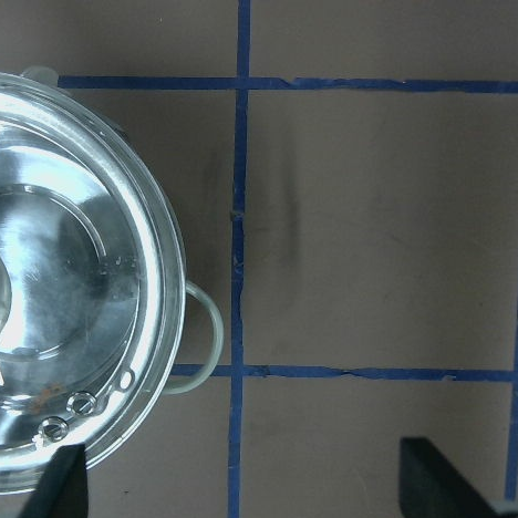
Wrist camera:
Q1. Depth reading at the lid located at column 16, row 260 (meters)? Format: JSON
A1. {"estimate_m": 0.372}

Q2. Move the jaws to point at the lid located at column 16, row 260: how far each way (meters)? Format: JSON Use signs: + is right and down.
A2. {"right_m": -0.148, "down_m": -0.042}

